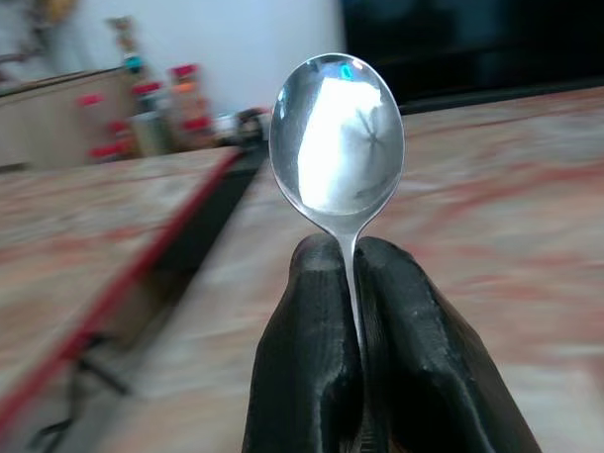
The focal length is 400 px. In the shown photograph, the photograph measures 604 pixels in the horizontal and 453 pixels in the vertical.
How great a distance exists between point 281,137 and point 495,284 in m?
0.21

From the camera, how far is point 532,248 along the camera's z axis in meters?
0.29

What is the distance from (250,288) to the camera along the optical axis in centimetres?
32.9

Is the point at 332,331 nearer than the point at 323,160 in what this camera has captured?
Yes

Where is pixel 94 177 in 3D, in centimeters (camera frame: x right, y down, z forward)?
(-45.7, -10.8, 88.4)

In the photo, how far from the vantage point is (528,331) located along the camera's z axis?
8.92 inches

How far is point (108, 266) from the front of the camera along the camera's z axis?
42.8cm

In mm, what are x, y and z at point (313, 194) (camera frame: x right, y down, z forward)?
(3, -9, 116)

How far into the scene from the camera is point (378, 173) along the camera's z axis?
0.12 meters

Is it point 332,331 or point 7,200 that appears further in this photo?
point 7,200

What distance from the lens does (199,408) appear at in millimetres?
231

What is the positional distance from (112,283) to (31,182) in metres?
0.66

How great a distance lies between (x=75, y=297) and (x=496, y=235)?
382mm

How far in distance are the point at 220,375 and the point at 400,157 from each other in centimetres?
19.2

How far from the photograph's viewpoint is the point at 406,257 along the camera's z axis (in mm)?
82

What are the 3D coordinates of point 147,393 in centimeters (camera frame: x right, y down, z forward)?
(-9.7, 10.4, 25.1)

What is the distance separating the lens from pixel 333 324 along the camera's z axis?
63 millimetres

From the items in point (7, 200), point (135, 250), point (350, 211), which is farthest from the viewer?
point (7, 200)

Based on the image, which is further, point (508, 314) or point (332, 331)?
point (508, 314)

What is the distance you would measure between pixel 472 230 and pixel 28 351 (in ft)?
1.22

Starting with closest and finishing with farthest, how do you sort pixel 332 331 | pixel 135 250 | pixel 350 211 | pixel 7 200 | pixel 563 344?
1. pixel 332 331
2. pixel 350 211
3. pixel 563 344
4. pixel 135 250
5. pixel 7 200

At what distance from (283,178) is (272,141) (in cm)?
1.2

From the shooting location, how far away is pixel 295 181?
0.12m
